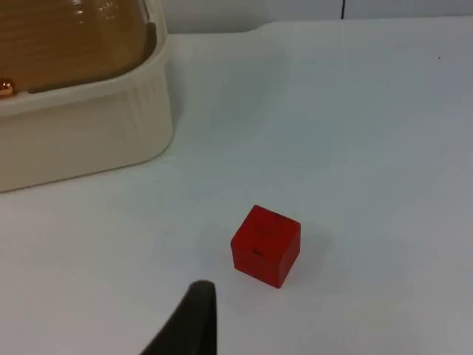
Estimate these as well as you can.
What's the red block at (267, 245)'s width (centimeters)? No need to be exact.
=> 7 cm
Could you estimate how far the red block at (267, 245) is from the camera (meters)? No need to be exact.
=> 0.40 m
